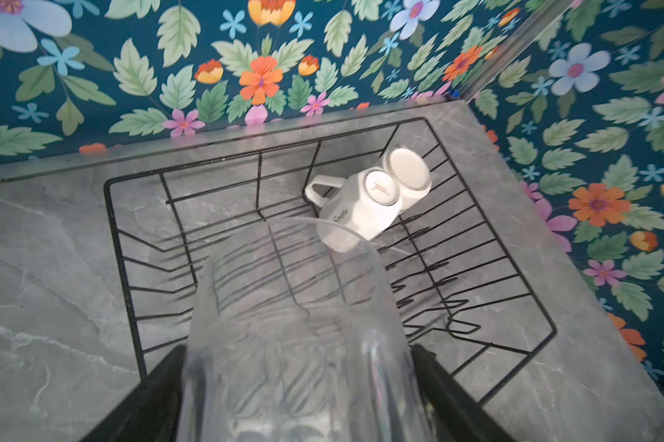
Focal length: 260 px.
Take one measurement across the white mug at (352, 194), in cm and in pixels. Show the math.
Real span ≈ 11.9 cm
Edge pixels: (314, 176), (397, 215)
Span in the image = √((397 − 314)² + (215 − 176)²) = 92 px
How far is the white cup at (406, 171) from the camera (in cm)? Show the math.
Real span ≈ 8.1 cm
Edge pixels: (397, 146), (418, 200)
Span in the image = √((418 − 397)² + (200 − 146)²) = 58 px
Distance = focal length × real span ÷ span in the image = 260 × 8.1 ÷ 58 = 36.3 cm
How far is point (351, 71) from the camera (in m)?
0.468
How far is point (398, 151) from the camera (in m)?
0.384
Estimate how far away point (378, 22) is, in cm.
40.6
